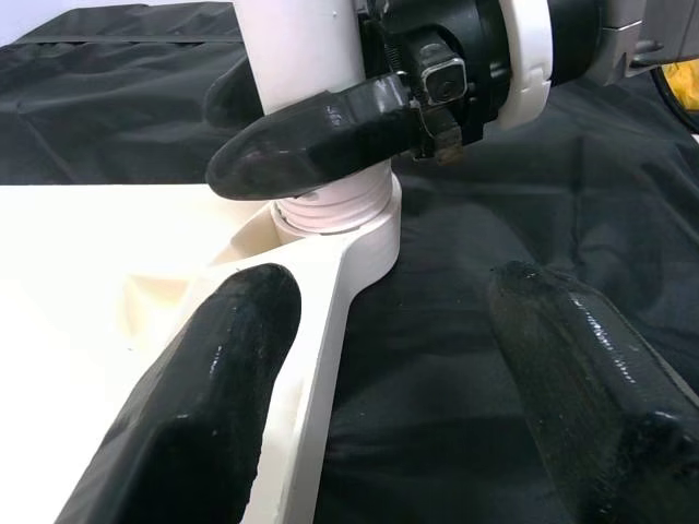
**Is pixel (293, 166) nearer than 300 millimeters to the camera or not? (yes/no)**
Yes

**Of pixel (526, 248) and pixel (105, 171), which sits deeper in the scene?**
Pixel (105, 171)

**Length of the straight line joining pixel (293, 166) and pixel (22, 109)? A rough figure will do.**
329 millimeters

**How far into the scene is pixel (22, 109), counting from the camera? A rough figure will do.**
339 millimeters

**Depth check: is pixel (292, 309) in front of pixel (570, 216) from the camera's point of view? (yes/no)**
Yes

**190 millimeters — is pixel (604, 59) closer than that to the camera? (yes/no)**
Yes

